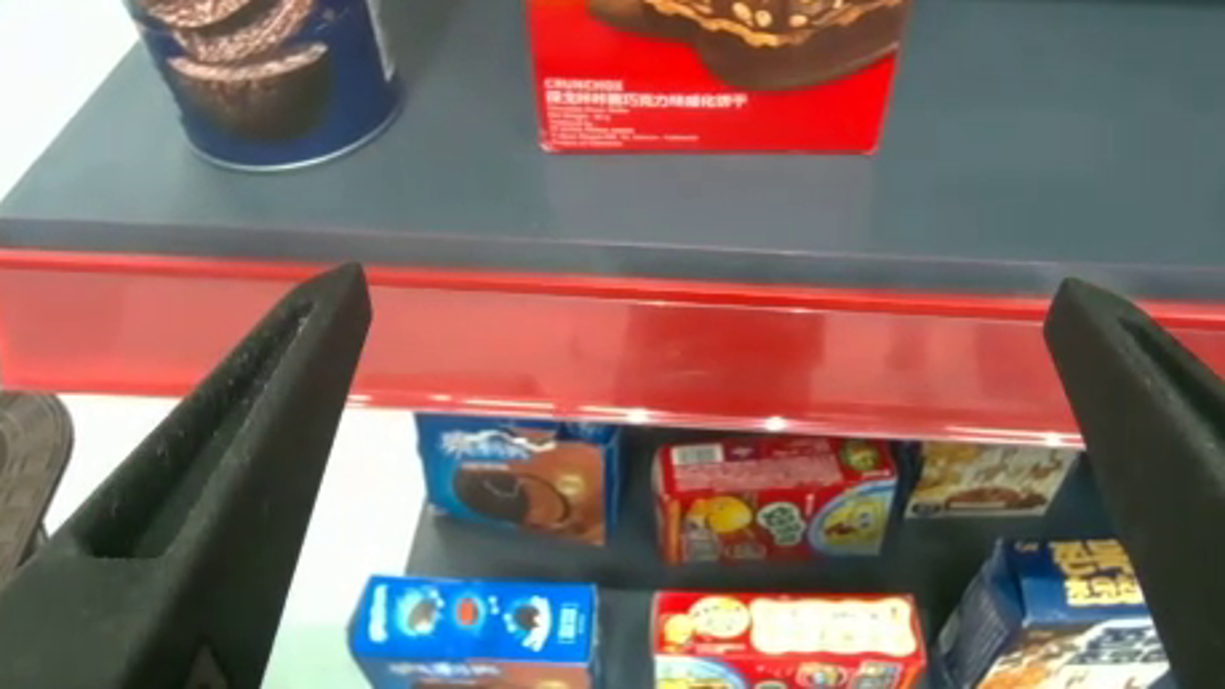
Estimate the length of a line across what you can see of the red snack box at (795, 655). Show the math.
True span ≈ 14.7 cm
Opposite edges: (654, 652), (924, 658)
Span in pixels = √((924 − 654)² + (658 − 652)²) = 270 px
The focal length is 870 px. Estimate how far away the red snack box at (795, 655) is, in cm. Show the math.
Distance from the camera = focal length × true span ÷ span in pixels = 870 × 14.7 ÷ 270 = 47.4 cm
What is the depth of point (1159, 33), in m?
0.286
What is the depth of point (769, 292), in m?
0.223
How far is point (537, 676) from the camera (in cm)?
48.4
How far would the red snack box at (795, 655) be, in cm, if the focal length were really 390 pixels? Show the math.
Distance from the camera = focal length × true span ÷ span in pixels = 390 × 14.7 ÷ 270 = 21.2 cm
